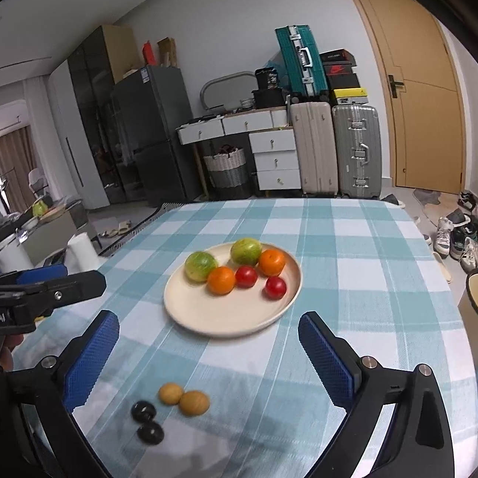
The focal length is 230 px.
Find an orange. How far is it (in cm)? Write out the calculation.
Pixel: (221, 279)
Endpoints: (206, 280), (235, 280)
Apparent span = 235 − 206 = 29 px
Physical span ≈ 4.0 cm
Depth = focal length × physical span ÷ apparent span = 230 × 4.0 ÷ 29 = 31.7 cm
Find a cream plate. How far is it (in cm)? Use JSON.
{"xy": [240, 313], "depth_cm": 29.0}
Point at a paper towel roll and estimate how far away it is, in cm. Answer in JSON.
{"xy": [81, 245], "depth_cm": 63.3}
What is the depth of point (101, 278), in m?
0.147
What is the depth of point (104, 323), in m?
0.095
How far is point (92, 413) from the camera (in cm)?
19.3
